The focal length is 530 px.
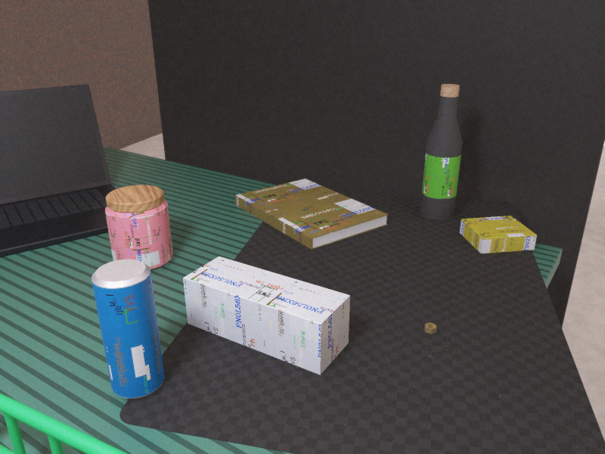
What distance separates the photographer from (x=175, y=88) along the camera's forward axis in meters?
1.491

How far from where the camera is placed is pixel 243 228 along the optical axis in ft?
3.036

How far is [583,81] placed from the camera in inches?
36.71

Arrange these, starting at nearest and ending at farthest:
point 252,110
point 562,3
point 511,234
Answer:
point 511,234 < point 562,3 < point 252,110

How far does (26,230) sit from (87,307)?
28.6 centimetres

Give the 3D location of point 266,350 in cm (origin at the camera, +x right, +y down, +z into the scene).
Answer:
(-4.0, 13.8, 59.7)

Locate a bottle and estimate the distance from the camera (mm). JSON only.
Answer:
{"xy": [442, 159], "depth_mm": 911}

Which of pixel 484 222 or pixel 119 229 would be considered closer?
pixel 119 229

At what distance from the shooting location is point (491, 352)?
60.1 centimetres

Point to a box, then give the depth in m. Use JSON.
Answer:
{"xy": [497, 234], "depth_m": 0.830}

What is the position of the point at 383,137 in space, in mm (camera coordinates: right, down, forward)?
(179, -199, 1184)

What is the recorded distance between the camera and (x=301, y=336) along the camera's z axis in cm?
56.1

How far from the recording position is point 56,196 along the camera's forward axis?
103.9 cm

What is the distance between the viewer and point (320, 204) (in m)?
0.972

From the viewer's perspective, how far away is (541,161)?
3.333 feet

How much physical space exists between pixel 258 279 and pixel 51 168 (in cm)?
63.3

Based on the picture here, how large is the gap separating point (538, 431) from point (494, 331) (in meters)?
0.161

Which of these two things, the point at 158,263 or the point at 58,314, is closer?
the point at 58,314

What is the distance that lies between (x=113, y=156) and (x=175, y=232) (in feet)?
1.756

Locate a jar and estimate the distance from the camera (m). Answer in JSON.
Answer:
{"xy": [139, 225], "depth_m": 0.744}
